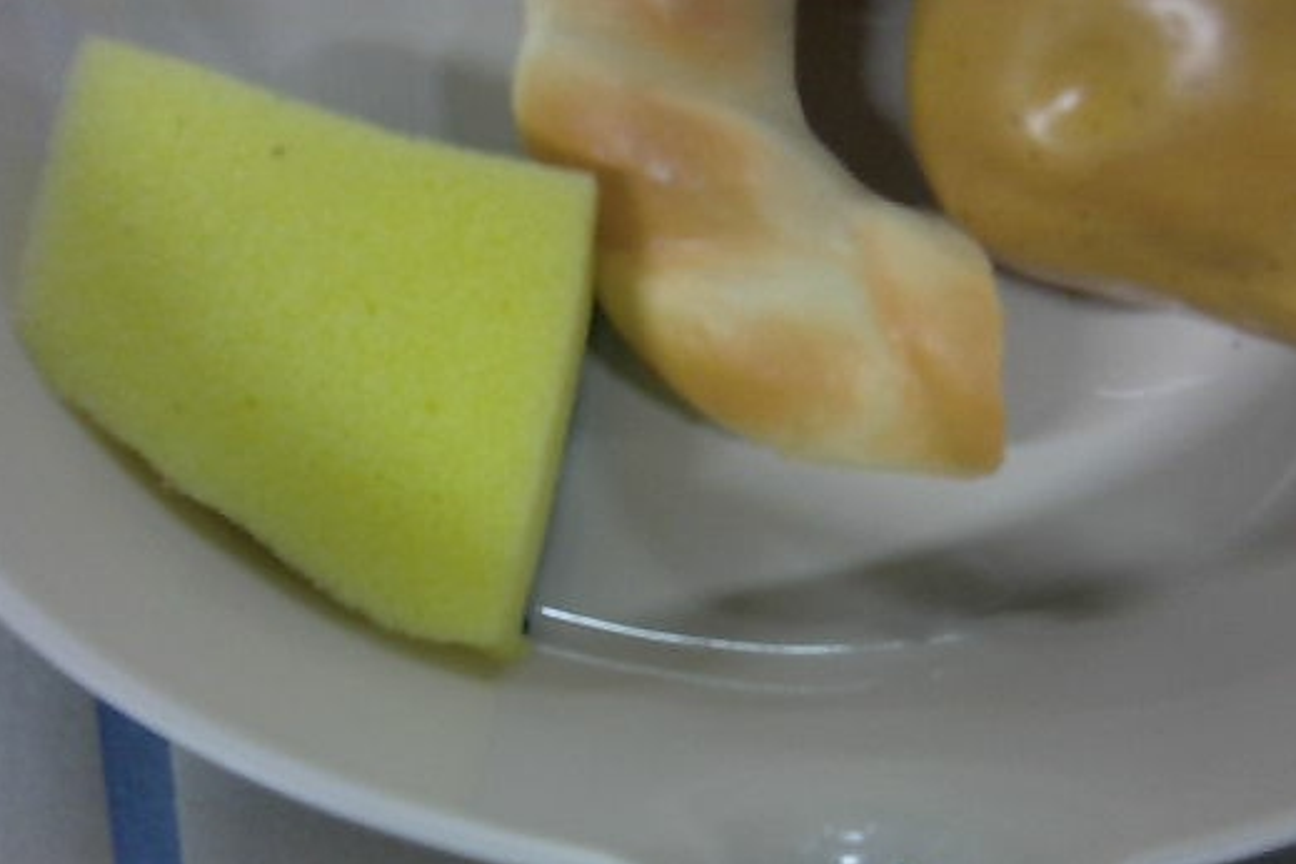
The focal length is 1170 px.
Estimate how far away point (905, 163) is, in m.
0.166
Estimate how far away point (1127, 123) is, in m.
0.135
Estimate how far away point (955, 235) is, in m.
0.144
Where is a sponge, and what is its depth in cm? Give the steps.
Location: (313, 308)
Edge pixels: (22, 269), (568, 424)
Span in pixels = √((568 − 22)² + (424 − 269)²) = 568 px
Real span ≈ 6.6 cm
Distance from the camera = focal length × real span ÷ span in pixels = 1170 × 6.6 ÷ 568 = 13.6 cm
